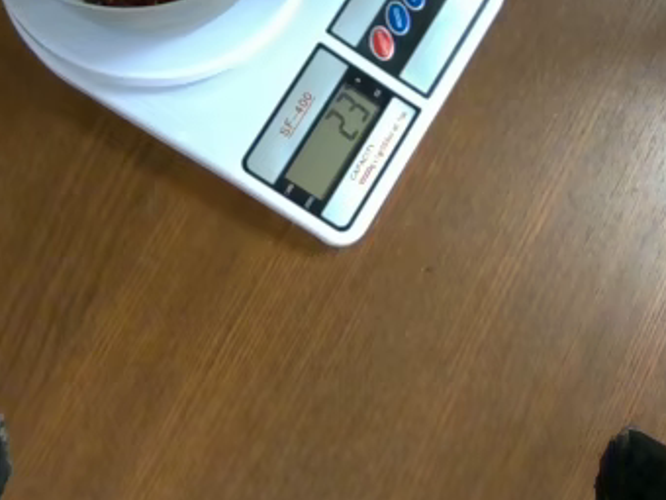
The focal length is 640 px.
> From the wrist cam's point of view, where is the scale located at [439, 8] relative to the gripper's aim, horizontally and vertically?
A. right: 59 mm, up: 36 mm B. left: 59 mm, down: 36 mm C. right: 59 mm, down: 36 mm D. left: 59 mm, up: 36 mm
A. right: 59 mm, up: 36 mm
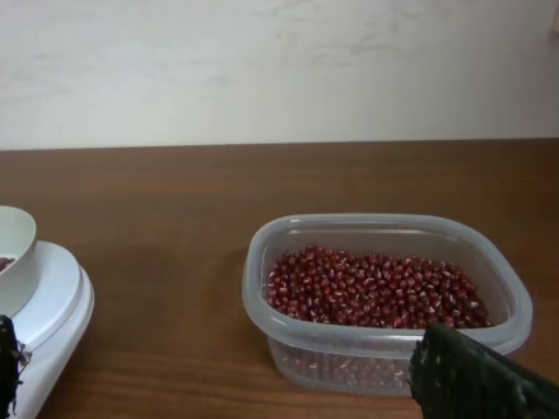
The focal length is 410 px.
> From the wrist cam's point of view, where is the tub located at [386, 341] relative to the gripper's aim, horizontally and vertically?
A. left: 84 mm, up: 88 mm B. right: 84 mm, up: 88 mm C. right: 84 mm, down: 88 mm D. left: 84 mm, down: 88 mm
C. right: 84 mm, down: 88 mm
